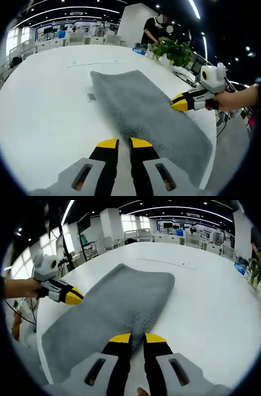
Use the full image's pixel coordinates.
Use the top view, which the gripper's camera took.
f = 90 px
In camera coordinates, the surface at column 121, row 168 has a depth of 3.7 inches.
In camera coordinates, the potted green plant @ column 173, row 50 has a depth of 21.6 inches.
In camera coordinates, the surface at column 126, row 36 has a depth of 103.4 inches.
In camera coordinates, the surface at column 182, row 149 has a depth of 4.4 inches.
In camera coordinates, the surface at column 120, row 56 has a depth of 19.9 inches.
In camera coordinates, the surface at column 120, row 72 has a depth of 12.4 inches.
